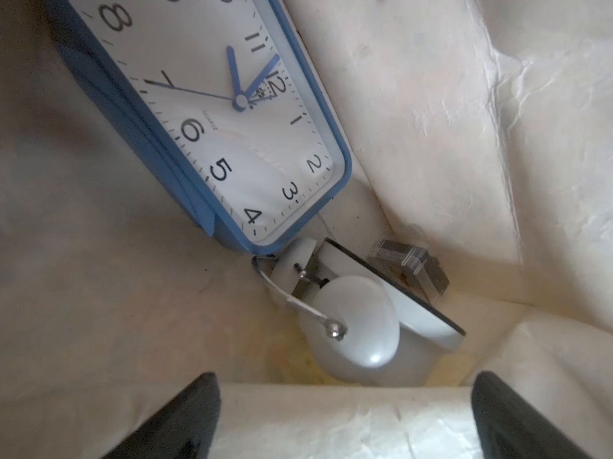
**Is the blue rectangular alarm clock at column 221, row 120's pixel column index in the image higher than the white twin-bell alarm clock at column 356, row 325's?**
No.

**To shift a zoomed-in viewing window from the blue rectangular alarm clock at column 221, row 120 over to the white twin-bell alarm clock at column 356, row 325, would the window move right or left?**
Right.

